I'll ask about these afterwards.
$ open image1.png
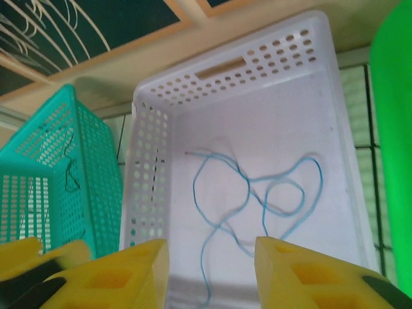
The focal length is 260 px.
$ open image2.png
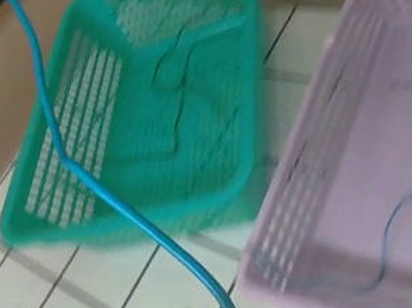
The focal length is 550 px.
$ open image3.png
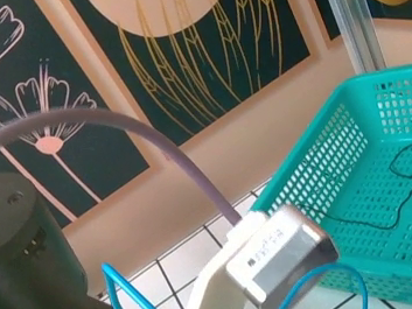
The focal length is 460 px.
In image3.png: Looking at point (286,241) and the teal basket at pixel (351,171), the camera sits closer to point (286,241).
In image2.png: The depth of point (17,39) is 807 millimetres.
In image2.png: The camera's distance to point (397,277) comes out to 421 millimetres.
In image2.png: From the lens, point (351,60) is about 502 millimetres away.
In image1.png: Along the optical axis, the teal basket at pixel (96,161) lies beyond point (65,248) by 214 millimetres.
